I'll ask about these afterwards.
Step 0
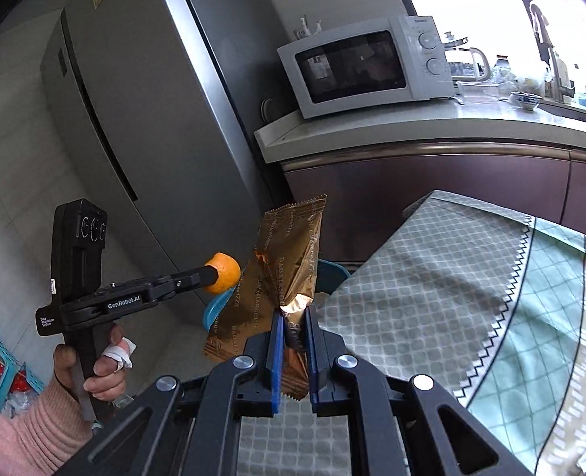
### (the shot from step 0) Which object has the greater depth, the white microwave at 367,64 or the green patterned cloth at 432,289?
The white microwave

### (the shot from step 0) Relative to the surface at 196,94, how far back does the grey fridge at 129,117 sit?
~9.0 cm

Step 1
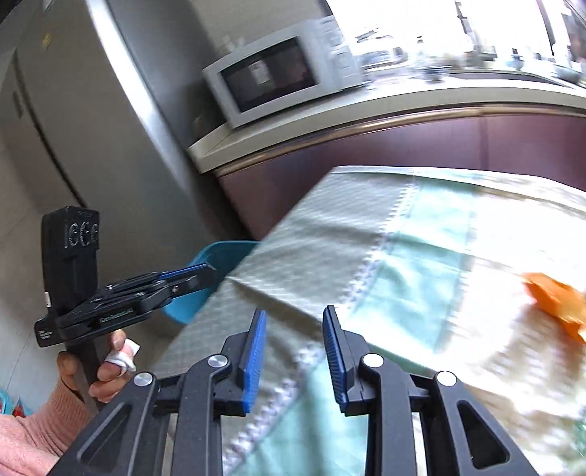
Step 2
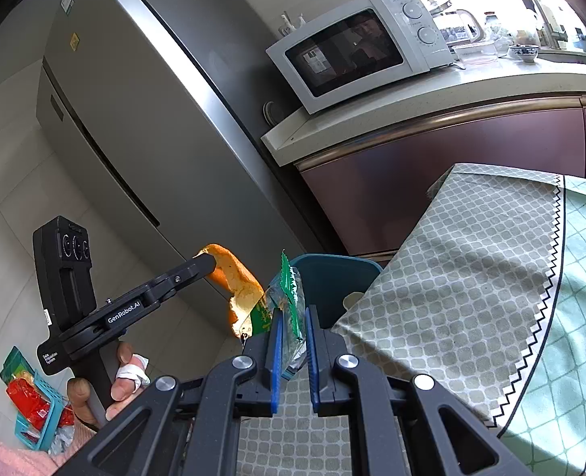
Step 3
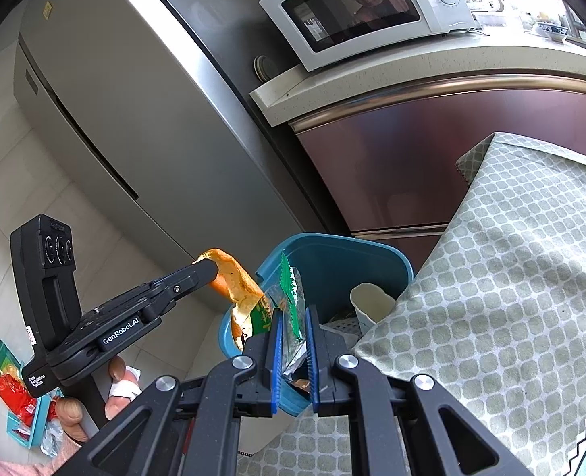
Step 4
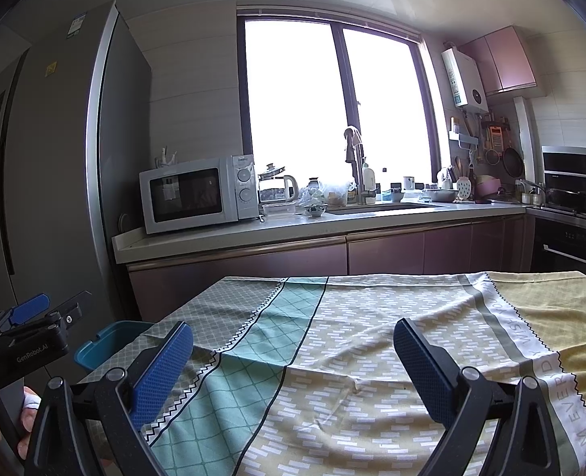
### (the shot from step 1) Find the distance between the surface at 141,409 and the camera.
~4.8 cm

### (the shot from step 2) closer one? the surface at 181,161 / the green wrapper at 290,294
The green wrapper at 290,294

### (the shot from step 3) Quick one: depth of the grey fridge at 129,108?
~40.0 cm

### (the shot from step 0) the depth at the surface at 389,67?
~48.4 cm

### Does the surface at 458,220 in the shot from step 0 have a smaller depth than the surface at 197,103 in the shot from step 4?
Yes

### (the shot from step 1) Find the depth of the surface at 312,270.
~25.7 cm

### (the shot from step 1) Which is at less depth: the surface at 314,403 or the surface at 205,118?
The surface at 314,403

